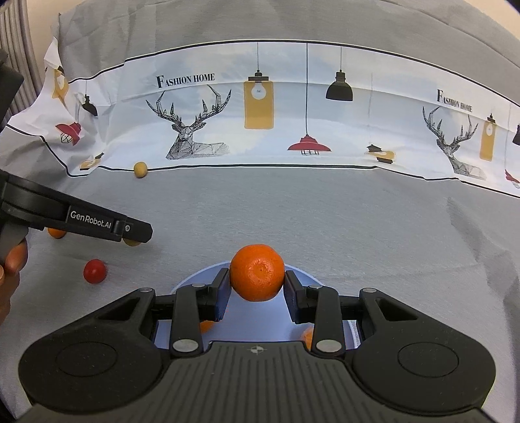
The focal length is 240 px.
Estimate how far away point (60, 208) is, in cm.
9.3
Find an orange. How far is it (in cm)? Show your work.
Pixel: (257, 269)
Opposite edges: (257, 244), (257, 301)
Size in pixels = 301 - 244 = 57 px
True size: about 3.3 cm
Depth = focal length * true size / size in pixels = 240 * 3.3 / 57 = 13.9 cm
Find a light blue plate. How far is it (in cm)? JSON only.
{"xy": [246, 322], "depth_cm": 23.2}
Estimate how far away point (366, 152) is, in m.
0.419
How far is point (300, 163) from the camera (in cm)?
40.5
